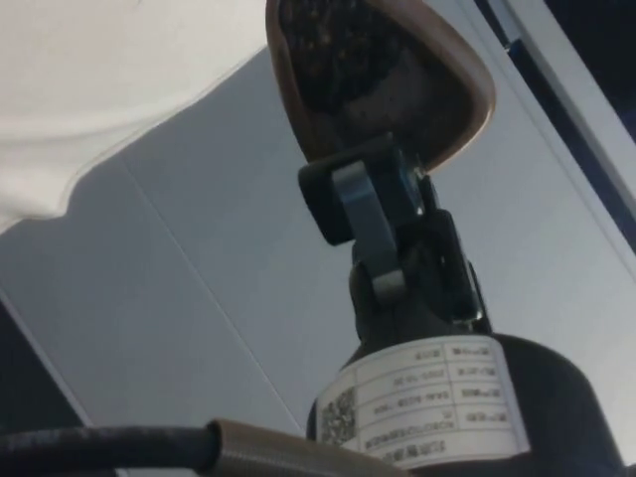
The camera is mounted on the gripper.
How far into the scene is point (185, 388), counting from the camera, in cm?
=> Approximately 143.5 cm.
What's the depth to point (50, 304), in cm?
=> Maybe 143.9 cm.
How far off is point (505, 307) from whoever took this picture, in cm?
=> Roughly 138.9 cm from the viewpoint.
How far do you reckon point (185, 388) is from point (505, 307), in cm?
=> Approximately 76.9 cm.
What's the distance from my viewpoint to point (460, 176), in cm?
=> Estimated at 137.3 cm.
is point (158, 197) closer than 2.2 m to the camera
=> Yes
